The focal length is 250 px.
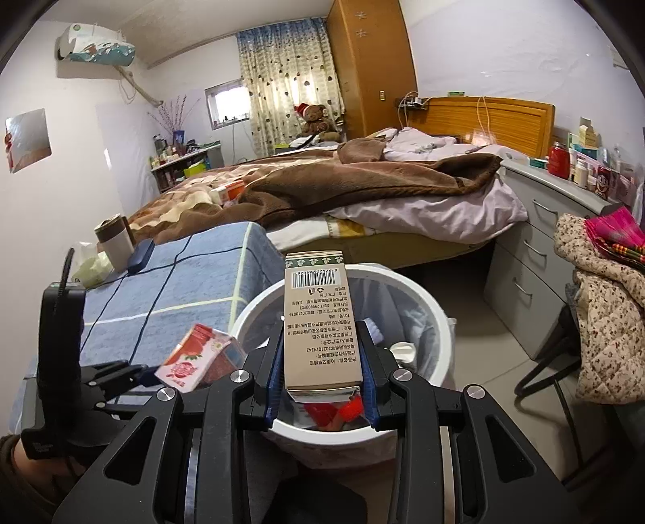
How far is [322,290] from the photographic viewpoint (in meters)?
0.11

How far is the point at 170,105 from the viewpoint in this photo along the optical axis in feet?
6.67

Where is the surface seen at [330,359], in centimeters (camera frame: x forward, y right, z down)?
(8.9, 0.5, 3.5)

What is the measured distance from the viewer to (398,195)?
2.199 feet

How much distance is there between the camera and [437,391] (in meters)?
0.07

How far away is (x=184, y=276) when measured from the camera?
406mm

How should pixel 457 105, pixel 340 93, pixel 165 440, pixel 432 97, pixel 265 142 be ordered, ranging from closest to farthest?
pixel 165 440 < pixel 457 105 < pixel 432 97 < pixel 340 93 < pixel 265 142

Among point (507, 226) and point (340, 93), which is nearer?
point (507, 226)

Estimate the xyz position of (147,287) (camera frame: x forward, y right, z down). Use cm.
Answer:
(39.8, -32.5, 4.0)

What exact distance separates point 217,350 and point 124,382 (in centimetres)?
9.4

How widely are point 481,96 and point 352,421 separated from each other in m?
1.50

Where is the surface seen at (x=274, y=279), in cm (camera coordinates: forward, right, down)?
(53.0, -8.9, 2.5)

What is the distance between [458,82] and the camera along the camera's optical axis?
107.6cm

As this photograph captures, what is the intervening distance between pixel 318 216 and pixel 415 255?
331 millimetres

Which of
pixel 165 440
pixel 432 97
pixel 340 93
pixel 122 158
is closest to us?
pixel 165 440

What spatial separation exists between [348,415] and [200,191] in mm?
996

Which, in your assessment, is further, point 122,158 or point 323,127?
point 323,127

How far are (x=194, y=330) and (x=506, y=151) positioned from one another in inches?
44.09

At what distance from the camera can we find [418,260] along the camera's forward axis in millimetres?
746

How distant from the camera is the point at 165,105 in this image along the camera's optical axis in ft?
6.61

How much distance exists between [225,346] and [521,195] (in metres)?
0.82

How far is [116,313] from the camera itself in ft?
1.12

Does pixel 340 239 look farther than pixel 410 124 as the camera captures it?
No
